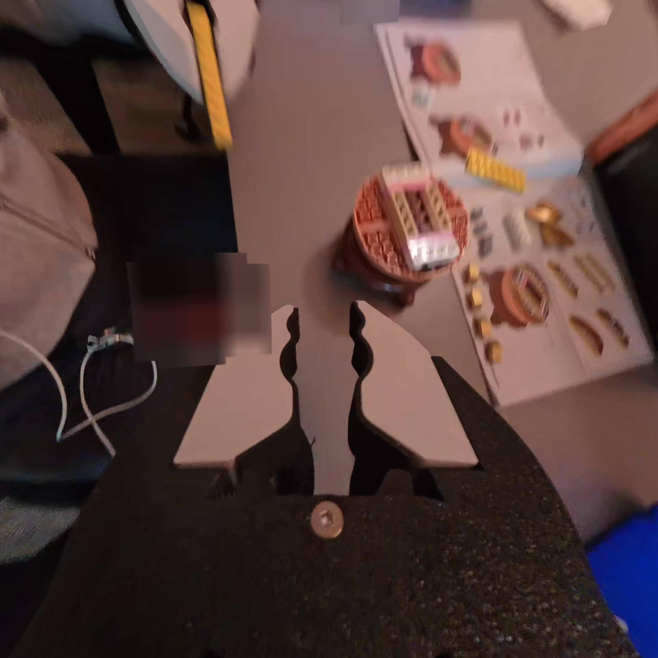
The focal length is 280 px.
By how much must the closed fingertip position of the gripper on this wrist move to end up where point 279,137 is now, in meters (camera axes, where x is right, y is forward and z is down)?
(-0.041, 0.094, -0.154)

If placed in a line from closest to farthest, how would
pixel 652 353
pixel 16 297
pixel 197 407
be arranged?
pixel 197 407 < pixel 16 297 < pixel 652 353

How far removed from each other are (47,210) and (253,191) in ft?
0.486

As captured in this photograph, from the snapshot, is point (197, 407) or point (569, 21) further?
point (569, 21)

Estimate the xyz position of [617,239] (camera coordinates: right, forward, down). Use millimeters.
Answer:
(291, 278, -91)

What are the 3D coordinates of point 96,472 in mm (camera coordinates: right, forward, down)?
(-234, 278, 144)

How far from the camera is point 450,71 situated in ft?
0.935

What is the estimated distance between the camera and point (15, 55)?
0.277 m

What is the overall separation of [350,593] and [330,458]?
16.3 centimetres

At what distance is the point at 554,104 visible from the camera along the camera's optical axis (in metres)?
0.301

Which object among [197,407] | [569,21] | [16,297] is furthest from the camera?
[569,21]

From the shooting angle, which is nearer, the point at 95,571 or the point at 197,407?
the point at 95,571

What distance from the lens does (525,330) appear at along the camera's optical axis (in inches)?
9.46

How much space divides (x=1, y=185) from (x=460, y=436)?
0.948ft

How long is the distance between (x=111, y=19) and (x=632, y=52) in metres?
0.576

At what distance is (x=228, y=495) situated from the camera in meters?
0.064

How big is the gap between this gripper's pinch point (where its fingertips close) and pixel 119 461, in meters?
0.101

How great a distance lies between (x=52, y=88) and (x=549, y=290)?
1.930 ft

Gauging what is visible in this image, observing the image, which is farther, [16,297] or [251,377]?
[16,297]

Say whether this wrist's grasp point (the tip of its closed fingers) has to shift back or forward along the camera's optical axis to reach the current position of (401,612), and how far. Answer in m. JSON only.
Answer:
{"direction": "back", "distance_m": 0.104}

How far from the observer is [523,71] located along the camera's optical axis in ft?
0.994

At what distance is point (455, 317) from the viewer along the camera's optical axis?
0.232 m

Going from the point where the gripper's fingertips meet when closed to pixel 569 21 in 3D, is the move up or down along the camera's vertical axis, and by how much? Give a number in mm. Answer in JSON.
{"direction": "up", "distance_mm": 360}

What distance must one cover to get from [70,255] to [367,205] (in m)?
0.229

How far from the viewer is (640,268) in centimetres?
26.3

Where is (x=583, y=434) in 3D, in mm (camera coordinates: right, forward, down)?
(213, 231, 89)

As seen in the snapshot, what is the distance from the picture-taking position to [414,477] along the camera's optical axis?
63mm
